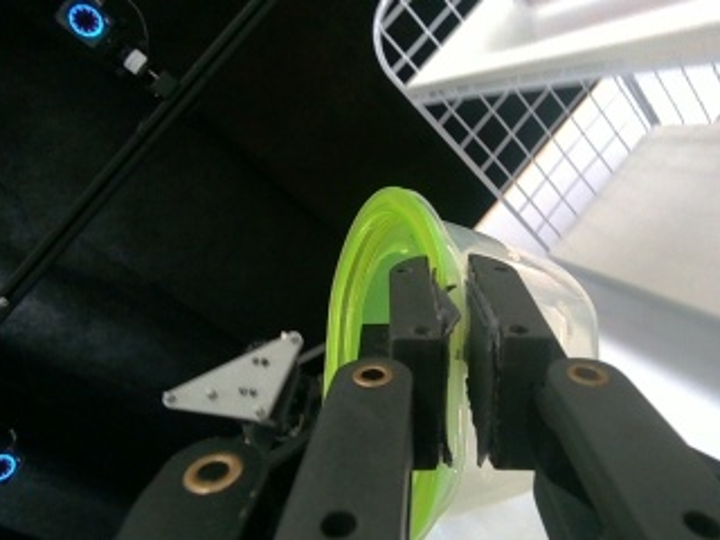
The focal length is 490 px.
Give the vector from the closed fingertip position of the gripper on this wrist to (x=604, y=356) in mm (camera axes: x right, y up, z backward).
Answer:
(148, -53, -210)

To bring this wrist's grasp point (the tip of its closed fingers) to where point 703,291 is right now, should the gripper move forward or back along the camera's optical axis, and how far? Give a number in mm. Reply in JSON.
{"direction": "forward", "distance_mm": 166}

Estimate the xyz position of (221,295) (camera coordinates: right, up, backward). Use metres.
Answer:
(-0.335, -0.063, -1.237)

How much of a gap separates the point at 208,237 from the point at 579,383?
121.2cm

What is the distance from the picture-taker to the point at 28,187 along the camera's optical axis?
107.5 cm

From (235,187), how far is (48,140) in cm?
37.9

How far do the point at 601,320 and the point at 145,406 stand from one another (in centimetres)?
117.2

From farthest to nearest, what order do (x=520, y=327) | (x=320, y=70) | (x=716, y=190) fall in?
(x=320, y=70)
(x=716, y=190)
(x=520, y=327)

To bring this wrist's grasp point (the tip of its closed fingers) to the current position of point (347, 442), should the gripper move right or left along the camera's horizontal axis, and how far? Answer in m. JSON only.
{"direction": "left", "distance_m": 0.021}

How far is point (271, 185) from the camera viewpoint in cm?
123.9

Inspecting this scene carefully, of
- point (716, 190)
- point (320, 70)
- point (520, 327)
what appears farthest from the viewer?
point (320, 70)

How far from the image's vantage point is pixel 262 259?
1.255 metres

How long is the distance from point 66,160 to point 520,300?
1.212 metres

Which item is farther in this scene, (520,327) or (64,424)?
(64,424)

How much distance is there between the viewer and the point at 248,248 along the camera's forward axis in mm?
1242

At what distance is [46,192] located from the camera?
108.4 centimetres

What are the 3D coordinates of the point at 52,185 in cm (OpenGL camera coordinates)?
(-63.9, 17.7, -108.6)

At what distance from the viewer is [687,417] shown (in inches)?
10.09

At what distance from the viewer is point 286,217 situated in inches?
49.59

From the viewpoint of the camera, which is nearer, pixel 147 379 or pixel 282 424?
pixel 282 424

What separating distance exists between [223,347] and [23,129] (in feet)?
2.050

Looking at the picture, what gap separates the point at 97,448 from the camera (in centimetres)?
124.3

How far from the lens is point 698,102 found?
38.1 centimetres

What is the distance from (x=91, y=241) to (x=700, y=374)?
46.28 inches

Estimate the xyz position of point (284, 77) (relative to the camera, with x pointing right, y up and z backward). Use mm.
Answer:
(-172, 449, -1159)

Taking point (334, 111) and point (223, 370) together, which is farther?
point (334, 111)

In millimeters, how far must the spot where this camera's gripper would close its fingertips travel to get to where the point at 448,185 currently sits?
1222
